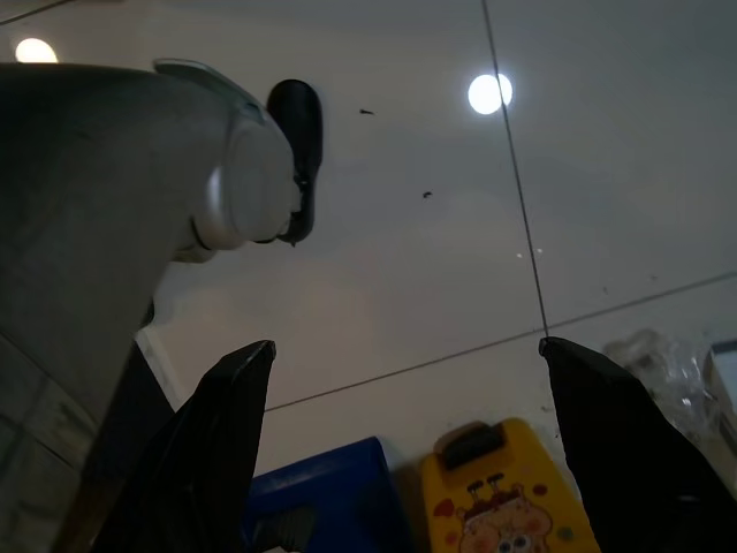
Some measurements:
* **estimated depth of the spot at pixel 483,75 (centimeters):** 55
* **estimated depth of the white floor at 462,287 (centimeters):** 62
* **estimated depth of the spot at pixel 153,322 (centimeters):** 63
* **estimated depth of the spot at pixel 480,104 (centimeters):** 56
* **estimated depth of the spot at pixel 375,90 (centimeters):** 55
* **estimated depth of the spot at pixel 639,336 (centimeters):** 63
